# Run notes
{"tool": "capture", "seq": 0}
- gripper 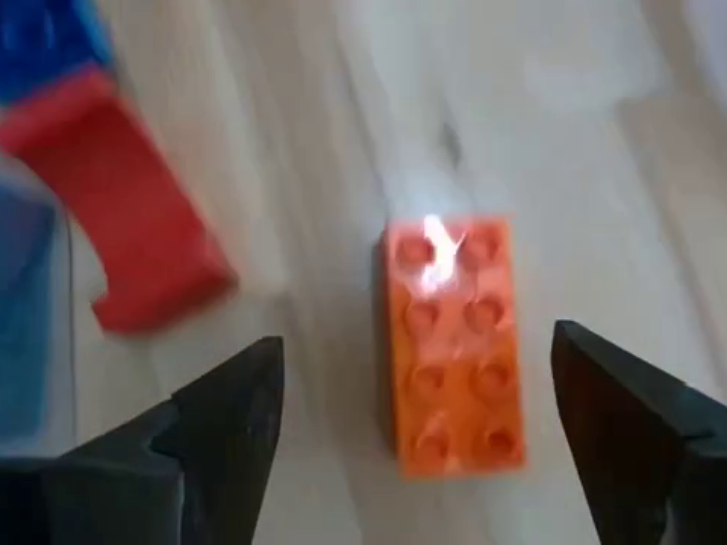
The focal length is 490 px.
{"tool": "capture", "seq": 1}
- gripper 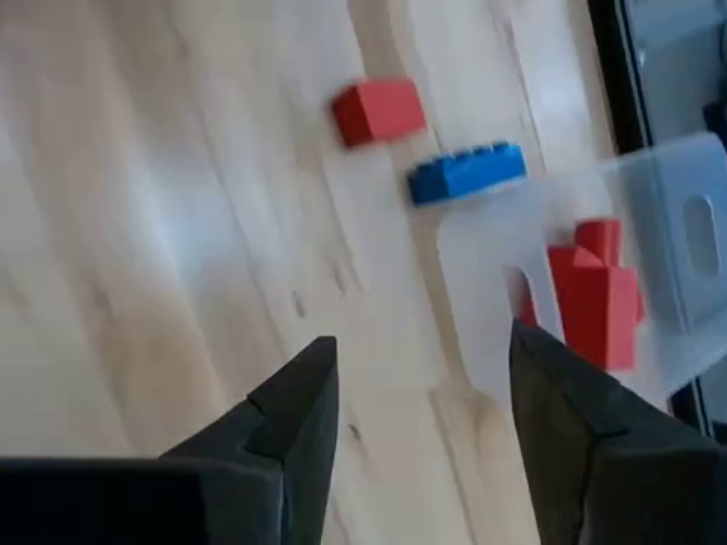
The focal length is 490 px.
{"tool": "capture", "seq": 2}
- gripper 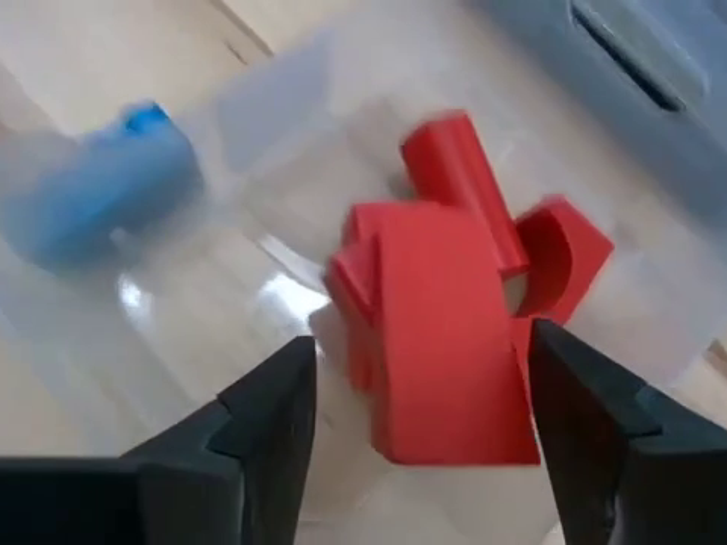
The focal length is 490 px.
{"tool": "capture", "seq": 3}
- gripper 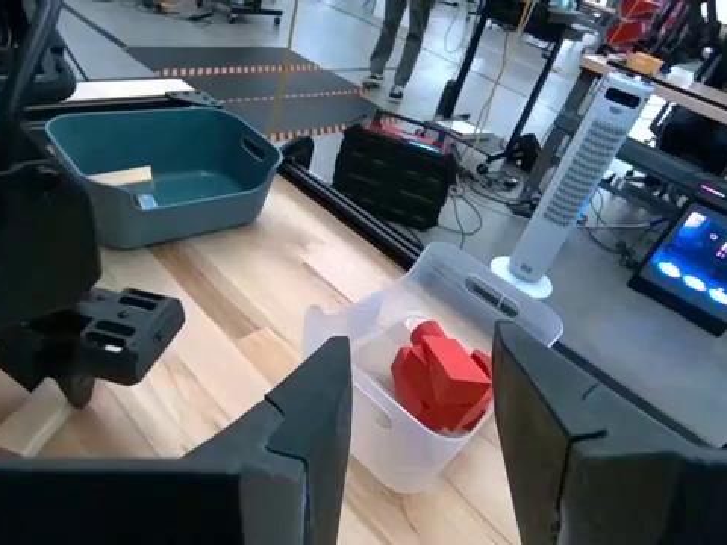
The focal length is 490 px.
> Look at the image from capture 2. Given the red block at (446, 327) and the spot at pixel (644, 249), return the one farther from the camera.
the spot at pixel (644, 249)
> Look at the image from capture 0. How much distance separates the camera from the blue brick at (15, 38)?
12.8 centimeters
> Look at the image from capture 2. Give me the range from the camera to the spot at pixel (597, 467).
7.8 centimeters
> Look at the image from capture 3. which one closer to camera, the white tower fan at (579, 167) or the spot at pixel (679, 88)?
the white tower fan at (579, 167)
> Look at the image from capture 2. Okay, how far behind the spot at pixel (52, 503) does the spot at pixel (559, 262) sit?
13.8 centimeters
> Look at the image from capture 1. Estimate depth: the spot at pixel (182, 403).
21.9 centimeters
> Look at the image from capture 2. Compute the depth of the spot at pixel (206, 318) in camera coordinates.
18.1 centimeters
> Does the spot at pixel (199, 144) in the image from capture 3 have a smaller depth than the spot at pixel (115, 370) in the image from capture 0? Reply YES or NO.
NO
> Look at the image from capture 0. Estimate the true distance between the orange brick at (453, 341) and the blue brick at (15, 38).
13.9 centimeters
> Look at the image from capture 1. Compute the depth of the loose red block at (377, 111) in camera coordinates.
25.4 centimeters
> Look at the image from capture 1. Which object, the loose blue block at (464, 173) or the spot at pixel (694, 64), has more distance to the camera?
the spot at pixel (694, 64)
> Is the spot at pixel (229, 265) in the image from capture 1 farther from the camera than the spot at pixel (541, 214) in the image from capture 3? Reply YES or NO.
NO
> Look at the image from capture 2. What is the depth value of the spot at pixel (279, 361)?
8.9 centimeters
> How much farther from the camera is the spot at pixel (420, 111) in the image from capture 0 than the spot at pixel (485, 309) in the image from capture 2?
3.2 centimeters
